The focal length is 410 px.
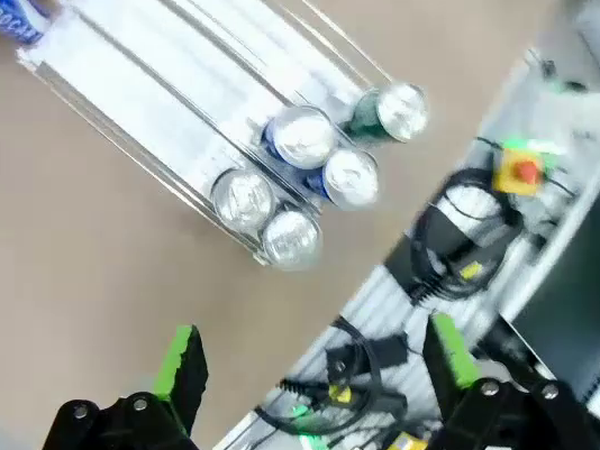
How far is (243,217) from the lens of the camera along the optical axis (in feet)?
1.112

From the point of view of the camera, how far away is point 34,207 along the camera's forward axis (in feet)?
1.349

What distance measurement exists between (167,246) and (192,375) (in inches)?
13.41

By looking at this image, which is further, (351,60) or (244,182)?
(351,60)

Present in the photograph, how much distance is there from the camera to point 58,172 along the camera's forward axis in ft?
1.350

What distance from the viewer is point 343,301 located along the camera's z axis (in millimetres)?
510

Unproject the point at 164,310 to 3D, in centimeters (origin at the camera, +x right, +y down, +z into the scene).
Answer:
(-16.3, 10.4, 46.6)

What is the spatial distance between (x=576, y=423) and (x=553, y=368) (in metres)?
0.826

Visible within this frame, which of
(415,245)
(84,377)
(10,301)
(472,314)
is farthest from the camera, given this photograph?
(472,314)

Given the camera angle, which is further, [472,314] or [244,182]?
[472,314]

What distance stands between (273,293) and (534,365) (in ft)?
1.960

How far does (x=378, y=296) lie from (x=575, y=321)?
1.487 feet

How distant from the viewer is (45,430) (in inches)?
18.22

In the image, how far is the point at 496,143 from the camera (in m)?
0.682

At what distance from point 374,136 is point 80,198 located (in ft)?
1.089

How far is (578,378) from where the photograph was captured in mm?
738

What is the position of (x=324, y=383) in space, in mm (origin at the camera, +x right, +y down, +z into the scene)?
(44, 281, 687)

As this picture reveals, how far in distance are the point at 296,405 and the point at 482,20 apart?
692mm

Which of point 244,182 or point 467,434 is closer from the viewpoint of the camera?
point 467,434

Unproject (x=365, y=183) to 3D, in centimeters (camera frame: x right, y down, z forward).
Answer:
(5.6, -3.5, 33.9)

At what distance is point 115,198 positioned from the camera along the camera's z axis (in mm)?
431

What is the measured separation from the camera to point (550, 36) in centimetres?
146.6

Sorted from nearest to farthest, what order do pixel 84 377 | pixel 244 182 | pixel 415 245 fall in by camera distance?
1. pixel 244 182
2. pixel 84 377
3. pixel 415 245
